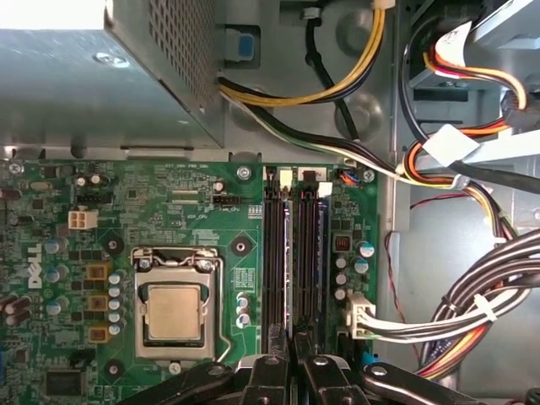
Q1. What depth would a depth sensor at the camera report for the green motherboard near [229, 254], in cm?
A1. 19.7

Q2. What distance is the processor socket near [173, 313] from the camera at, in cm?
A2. 19.2

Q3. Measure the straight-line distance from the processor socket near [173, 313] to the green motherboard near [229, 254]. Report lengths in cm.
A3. 4.6

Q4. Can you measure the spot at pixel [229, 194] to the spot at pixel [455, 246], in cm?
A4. 14.8

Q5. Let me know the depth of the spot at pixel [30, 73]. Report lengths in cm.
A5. 7.6

